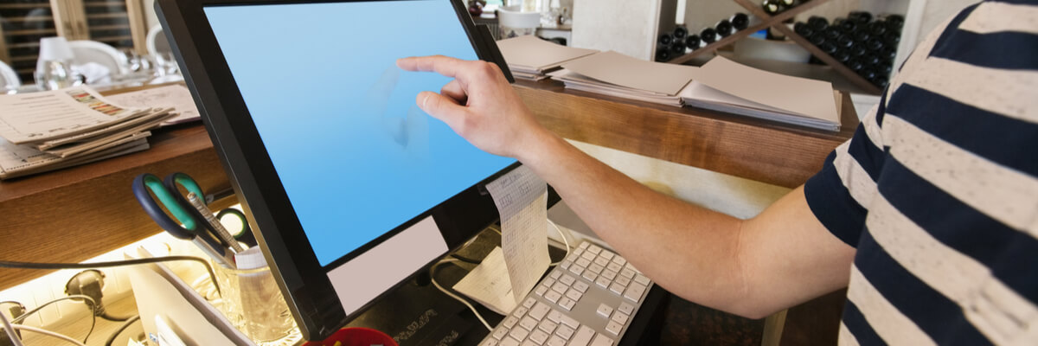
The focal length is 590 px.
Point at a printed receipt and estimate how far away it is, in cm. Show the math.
Pixel: (522, 227)
Opposite edges: (518, 167), (525, 295)
Size in pixels = sqrt((525 - 518)^2 + (295 - 167)^2) = 128 px
Real size: about 15.2 cm
Distance from the camera = focal length * real size / size in pixels = 590 * 15.2 / 128 = 70.1 cm
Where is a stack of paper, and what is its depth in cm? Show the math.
Pixel: (764, 96)
Opposite edges: (689, 83), (836, 108)
Size in pixels = sqrt((836 - 689)^2 + (108 - 83)^2) = 149 px
Real size: about 19.8 cm
Distance from the camera = focal length * real size / size in pixels = 590 * 19.8 / 149 = 78.4 cm
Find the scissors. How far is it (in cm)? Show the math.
Pixel: (180, 212)
Opposite edges: (140, 175), (233, 266)
Size in pixels = sqrt((233 - 140)^2 + (266 - 175)^2) = 130 px
Real size: about 12.8 cm
Distance from the camera = focal length * real size / size in pixels = 590 * 12.8 / 130 = 58.1 cm
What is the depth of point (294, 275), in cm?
50.1
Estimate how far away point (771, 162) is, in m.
0.737
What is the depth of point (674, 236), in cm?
67.1
